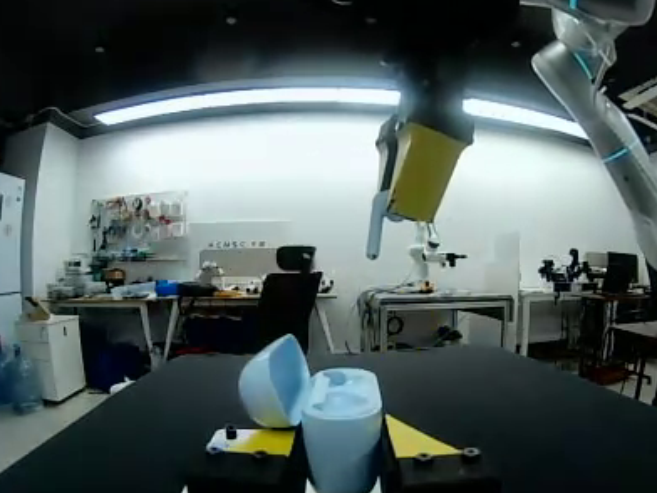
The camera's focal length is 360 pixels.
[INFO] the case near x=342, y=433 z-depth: 0.08 m.
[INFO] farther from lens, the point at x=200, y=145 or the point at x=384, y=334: The point at x=200, y=145.
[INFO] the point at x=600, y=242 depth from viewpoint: 3.14 m.
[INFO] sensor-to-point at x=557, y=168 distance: 3.25 m.
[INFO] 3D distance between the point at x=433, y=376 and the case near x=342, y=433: 0.48 m.
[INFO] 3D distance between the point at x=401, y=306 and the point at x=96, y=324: 2.78 m.
